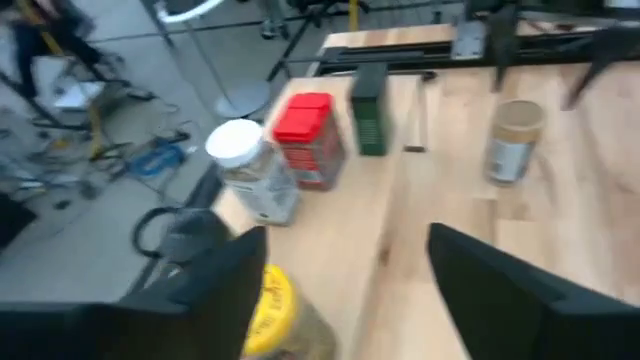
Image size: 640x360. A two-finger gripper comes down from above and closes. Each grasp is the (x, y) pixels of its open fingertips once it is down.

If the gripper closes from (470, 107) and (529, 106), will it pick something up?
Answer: No

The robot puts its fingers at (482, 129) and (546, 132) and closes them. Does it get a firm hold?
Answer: Yes

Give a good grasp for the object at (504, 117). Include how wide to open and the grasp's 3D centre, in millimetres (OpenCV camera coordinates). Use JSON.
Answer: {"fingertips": [[483, 126], [548, 135]], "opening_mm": 77, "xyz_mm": [252, -69, 423]}

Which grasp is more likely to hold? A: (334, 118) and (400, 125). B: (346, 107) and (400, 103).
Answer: B

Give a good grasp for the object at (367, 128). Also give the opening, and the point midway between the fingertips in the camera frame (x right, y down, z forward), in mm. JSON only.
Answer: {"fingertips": [[344, 111], [399, 97]], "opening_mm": 58, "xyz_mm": [52, -83, 339]}

